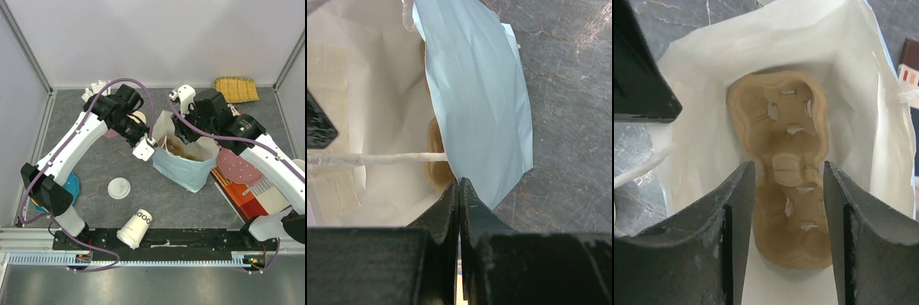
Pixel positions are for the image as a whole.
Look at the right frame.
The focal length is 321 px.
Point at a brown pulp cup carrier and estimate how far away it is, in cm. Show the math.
Location: (780, 133)
Endpoints: (774, 71), (787, 267)
Apparent size = √((787 − 774)² + (267 − 71)²) = 196 px
Real size ≈ 20.8 cm
Depth = focal length × real size ÷ apparent size = 321 × 20.8 ÷ 196 = 34.1 cm
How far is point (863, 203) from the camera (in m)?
0.095
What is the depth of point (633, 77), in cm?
16.3
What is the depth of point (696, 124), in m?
0.243
